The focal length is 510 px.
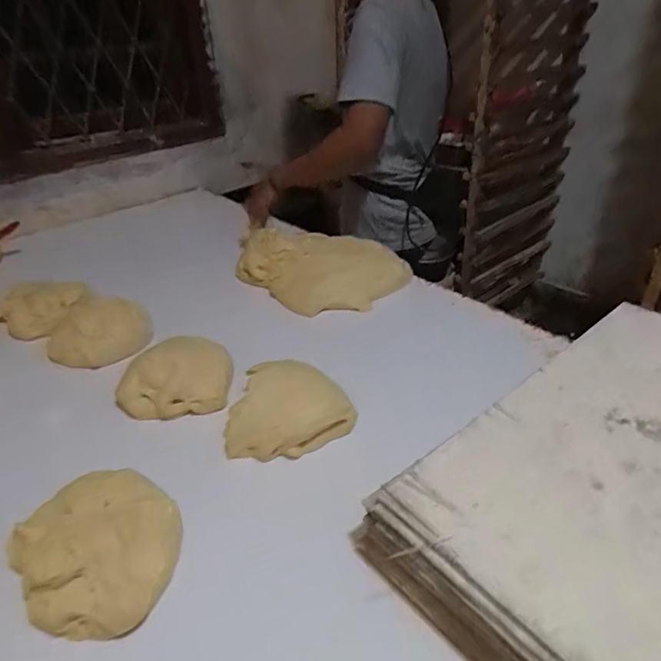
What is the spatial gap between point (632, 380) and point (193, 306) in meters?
1.423

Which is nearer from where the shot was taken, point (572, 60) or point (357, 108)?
point (357, 108)

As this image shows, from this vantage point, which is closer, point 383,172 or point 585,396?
point 585,396

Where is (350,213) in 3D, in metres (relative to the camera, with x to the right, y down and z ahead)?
(0.066, -0.377, 1.628)

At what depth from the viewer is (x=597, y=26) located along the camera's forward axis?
6.197 feet

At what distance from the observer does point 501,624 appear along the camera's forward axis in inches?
17.34

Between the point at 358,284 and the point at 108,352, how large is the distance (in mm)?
532

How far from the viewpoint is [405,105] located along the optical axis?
118.5 cm

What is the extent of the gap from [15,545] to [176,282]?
1199mm

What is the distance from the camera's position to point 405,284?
44.60 inches

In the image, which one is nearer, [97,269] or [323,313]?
[323,313]

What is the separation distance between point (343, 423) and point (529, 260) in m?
1.933

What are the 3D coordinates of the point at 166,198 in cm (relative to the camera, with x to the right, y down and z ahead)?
(-59.8, -48.0, 184.1)

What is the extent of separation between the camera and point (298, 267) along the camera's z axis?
1141 millimetres

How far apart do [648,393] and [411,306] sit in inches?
20.89

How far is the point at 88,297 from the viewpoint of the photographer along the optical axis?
1.068 m

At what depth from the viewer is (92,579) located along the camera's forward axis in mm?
534

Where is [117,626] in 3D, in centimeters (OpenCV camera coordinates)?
(-21.9, 30.3, 51.9)

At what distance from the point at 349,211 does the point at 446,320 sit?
0.679 meters

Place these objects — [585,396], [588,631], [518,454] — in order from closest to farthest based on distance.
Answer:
1. [588,631]
2. [518,454]
3. [585,396]

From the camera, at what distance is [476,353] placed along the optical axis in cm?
102.7

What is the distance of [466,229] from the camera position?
1966 mm

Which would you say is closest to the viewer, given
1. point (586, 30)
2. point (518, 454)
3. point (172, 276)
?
point (518, 454)
